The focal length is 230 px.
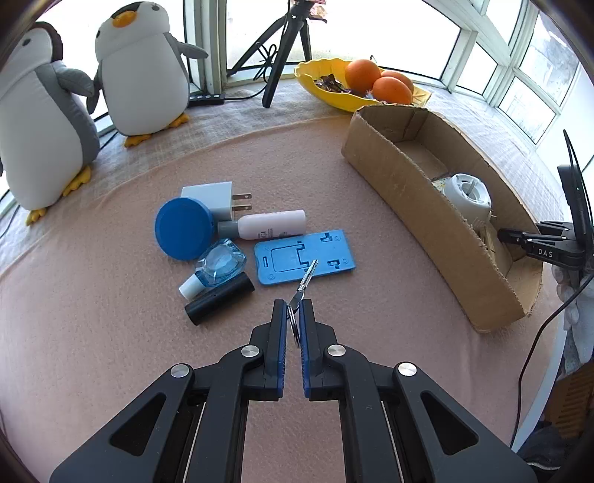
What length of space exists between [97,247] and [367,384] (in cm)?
24.7

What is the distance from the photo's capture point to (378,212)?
21.6 cm

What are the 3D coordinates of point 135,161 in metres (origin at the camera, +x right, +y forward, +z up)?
(-0.201, 0.227, 0.109)

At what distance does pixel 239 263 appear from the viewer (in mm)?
162

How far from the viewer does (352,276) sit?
0.593 ft

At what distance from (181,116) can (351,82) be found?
308 millimetres

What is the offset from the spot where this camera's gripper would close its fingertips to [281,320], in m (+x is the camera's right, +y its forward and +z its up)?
(-0.005, -0.031, 0.002)

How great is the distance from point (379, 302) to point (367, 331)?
27 millimetres

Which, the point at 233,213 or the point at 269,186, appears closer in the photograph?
the point at 233,213

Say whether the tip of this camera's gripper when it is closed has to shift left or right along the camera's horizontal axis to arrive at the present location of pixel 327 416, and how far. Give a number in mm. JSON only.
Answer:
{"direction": "right", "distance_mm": 25}

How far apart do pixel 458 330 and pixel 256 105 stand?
1.274 feet

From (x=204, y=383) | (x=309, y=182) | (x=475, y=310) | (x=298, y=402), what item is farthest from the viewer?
(x=309, y=182)

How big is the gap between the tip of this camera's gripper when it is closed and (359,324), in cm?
6.5

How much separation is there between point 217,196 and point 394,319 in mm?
176

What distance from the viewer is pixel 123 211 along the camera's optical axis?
0.189 m

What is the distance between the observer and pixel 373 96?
307 millimetres

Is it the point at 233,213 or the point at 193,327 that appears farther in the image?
the point at 233,213

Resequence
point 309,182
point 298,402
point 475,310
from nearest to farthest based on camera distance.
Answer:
1. point 298,402
2. point 475,310
3. point 309,182

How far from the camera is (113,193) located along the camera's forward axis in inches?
7.77

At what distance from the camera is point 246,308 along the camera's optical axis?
0.526 ft

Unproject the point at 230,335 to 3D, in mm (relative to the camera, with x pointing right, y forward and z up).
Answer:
(-44, 149, -62)

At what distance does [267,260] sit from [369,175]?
139 millimetres

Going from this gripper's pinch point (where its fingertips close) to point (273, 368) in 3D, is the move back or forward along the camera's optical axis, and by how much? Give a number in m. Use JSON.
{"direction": "back", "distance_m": 0.058}

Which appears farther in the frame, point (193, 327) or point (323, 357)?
point (193, 327)

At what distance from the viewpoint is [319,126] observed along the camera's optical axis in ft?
0.926

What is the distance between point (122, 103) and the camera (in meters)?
0.186

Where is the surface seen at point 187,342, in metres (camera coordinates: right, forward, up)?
(-0.076, 0.142, -0.069)
